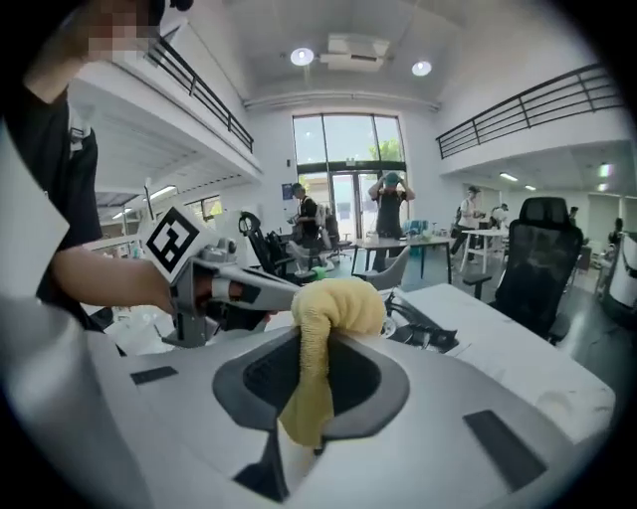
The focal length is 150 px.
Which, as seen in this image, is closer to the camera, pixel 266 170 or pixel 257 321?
pixel 257 321

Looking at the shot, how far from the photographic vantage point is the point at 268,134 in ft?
12.365

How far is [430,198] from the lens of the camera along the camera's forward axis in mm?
4083

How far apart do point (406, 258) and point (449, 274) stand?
116.7 centimetres

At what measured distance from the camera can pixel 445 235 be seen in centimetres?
385.6

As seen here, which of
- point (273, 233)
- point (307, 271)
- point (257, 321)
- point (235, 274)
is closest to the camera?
point (235, 274)

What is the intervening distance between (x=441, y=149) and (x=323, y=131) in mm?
4025

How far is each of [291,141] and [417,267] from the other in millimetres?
4731

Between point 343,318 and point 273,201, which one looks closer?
point 343,318

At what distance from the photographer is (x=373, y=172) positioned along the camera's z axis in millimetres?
4271

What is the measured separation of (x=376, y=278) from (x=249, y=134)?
16.347 ft

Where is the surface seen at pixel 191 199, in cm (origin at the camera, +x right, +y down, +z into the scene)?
(-421.0, -180.2, 402.4)

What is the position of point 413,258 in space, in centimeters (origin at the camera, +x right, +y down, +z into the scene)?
(228.9, 14.5, 321.7)

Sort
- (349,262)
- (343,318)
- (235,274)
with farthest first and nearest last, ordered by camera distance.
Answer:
(349,262) → (235,274) → (343,318)

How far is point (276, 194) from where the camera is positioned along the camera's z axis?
4.167 m

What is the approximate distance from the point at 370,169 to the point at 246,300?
5.203 m

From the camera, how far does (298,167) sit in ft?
13.973

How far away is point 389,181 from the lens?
1.882 meters

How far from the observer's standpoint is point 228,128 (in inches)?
92.39

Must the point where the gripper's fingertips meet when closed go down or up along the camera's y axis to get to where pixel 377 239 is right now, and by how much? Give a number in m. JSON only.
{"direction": "up", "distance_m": 0.204}

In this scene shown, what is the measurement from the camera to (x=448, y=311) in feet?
1.191

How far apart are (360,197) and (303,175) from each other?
1.924m

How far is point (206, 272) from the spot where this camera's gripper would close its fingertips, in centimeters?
11.7

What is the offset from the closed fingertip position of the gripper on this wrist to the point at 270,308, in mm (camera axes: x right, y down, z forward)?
(-45, 9, 50)

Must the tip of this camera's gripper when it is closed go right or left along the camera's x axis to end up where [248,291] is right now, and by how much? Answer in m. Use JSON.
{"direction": "left", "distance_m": 0.065}

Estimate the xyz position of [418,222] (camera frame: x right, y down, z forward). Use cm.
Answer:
(260.7, -79.2, 340.6)

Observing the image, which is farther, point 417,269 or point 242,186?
point 242,186
